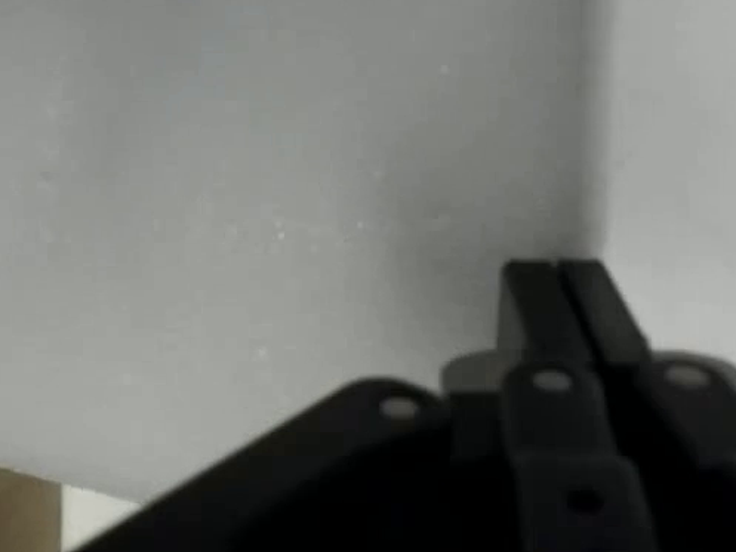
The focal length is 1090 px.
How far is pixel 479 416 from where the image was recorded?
13.0 cm

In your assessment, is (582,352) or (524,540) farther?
(582,352)

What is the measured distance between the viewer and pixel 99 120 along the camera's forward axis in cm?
22.1

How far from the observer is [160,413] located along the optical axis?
0.724ft

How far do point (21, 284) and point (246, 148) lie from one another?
0.234ft

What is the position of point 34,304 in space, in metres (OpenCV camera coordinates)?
(-0.073, 0.006, 0.238)

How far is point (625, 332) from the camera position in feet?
0.47

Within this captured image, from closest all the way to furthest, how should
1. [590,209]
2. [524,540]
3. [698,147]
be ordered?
[524,540] → [590,209] → [698,147]

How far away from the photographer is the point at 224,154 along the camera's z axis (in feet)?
0.67

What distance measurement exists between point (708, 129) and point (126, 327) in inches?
5.86

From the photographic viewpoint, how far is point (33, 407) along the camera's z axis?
0.24 meters

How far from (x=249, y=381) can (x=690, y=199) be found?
129 millimetres

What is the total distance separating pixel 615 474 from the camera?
0.10m

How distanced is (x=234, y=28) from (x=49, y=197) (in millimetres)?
61

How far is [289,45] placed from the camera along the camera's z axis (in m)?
0.20

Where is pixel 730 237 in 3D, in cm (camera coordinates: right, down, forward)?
(9.1, -1.0, 27.4)

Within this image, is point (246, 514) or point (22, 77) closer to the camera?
point (246, 514)

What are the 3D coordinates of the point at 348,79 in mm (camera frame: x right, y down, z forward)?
(-3, -35, 189)

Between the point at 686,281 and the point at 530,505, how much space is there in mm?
193

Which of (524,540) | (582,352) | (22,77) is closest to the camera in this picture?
(524,540)

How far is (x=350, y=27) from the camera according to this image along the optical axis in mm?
188

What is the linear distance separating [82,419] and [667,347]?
0.15 m

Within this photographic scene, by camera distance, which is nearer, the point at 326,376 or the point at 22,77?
the point at 326,376
